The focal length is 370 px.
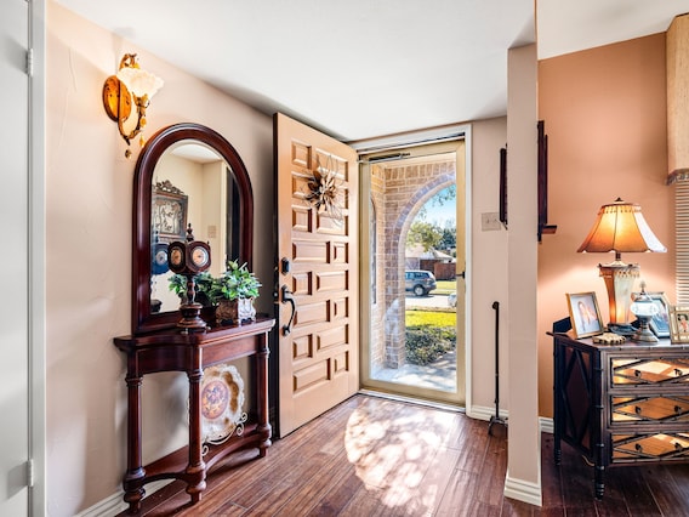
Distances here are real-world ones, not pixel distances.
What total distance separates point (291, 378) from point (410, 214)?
5.65 feet

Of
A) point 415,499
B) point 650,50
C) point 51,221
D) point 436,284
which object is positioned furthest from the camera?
point 436,284

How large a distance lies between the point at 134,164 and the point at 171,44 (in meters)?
0.64

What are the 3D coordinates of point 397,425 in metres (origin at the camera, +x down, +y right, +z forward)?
(1.23, 0.39, 2.73)

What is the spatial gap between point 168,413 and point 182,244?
38.1 inches

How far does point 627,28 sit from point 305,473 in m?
3.28

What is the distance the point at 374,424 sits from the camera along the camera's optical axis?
9.03 feet

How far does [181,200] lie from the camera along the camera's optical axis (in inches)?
83.9

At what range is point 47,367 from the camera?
158 cm

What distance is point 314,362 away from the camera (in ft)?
9.44

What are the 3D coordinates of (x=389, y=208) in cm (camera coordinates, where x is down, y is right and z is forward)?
(-47, 42, 343)

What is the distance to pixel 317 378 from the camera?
290 cm

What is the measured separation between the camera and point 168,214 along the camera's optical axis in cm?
206

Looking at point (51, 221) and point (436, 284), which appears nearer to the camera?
point (51, 221)

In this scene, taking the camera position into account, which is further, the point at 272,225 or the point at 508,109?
the point at 272,225

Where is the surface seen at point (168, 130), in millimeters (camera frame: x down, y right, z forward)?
(-699, -962, 2033)

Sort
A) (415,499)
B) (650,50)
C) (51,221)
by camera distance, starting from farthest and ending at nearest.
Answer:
(650,50) → (415,499) → (51,221)

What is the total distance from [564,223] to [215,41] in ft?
7.91

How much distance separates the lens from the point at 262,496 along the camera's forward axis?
6.30ft

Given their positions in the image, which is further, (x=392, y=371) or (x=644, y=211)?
(x=392, y=371)

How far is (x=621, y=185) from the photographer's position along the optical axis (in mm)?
2368

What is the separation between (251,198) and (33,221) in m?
1.28

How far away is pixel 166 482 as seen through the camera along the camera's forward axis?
2047 mm
